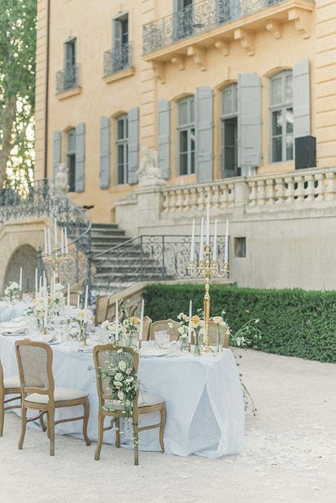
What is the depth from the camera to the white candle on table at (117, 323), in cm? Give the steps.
Edges: (116, 299), (116, 342)
Actual span across the line of sight ≈ 38.3 cm
Apparent span = 342 - 299 = 43 px
Focal length ≈ 690 px
Depth = focal length * actual span / apparent span = 690 * 38.3 / 43 = 614.6 cm
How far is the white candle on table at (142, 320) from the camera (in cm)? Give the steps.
Edges: (143, 299), (140, 341)
Actual span across the line of sight ≈ 40.0 cm
Apparent span = sqrt((143 - 140)^2 + (341 - 299)^2) = 42 px
Depth = focal length * actual span / apparent span = 690 * 40.0 / 42 = 657.1 cm
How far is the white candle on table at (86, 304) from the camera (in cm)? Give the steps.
Edges: (86, 285), (85, 323)
Actual span across the line of sight ≈ 39.4 cm
Apparent span = sqrt((86 - 85)^2 + (323 - 285)^2) = 38 px
Depth = focal length * actual span / apparent span = 690 * 39.4 / 38 = 715.4 cm
